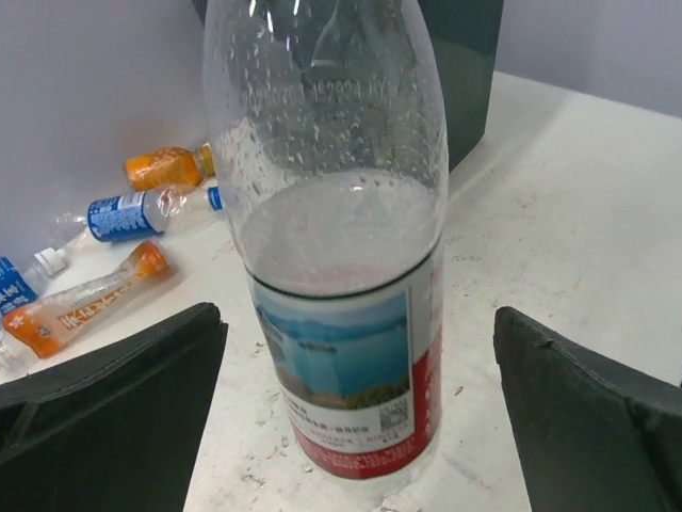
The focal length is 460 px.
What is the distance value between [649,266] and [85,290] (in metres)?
0.60

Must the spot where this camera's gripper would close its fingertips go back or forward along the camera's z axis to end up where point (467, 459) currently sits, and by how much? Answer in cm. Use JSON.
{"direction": "forward", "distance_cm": 23.3}

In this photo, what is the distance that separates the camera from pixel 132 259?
21.75 inches

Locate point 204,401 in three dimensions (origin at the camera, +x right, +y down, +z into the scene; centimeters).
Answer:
(-4.0, 4.3, 13.8)

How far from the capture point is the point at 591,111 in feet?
2.10

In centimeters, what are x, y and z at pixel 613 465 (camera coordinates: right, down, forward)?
(4.5, 3.5, 7.3)

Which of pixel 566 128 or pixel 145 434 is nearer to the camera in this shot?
pixel 145 434

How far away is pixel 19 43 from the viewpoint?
1.709 ft

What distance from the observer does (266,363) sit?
478 mm

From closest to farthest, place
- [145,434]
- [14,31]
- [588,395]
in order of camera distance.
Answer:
[588,395] < [145,434] < [14,31]

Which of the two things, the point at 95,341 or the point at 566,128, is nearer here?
the point at 95,341

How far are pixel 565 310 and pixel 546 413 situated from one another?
393mm

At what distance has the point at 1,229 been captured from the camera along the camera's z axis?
0.58m

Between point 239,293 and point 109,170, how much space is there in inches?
10.99

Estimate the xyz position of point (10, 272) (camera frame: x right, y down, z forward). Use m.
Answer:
(-0.386, 0.020, 0.561)

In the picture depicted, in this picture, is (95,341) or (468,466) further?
(95,341)

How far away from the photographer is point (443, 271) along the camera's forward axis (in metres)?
0.51

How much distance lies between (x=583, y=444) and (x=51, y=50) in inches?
25.68

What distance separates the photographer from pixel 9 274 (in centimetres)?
56.0

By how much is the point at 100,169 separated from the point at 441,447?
0.56 meters

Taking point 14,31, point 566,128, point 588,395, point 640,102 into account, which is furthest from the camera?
point 640,102

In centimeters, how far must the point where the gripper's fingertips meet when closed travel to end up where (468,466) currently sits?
29.6

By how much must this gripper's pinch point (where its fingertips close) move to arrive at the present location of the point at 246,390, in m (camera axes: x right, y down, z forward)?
(-0.098, 0.115, 0.313)

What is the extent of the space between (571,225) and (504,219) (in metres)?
0.08

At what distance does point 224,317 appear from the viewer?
52.5 centimetres

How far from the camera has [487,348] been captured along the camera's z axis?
44.2cm

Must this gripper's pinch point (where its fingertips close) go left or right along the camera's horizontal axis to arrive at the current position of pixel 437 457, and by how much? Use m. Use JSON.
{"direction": "right", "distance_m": 0.078}
